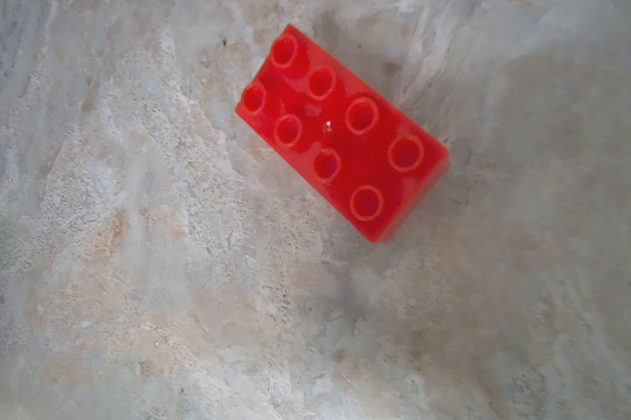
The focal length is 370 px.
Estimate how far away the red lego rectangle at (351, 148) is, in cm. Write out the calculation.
Physical size ≈ 6.4 cm
Edge pixels: (258, 72), (417, 202)
Size in pixels = sqrt((417 - 258)^2 + (202 - 72)^2) = 205 px
Depth = focal length * physical size / size in pixels = 370 * 6.4 / 205 = 11.6 cm
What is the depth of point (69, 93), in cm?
18.4
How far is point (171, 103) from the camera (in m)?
0.159
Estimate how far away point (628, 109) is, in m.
0.098
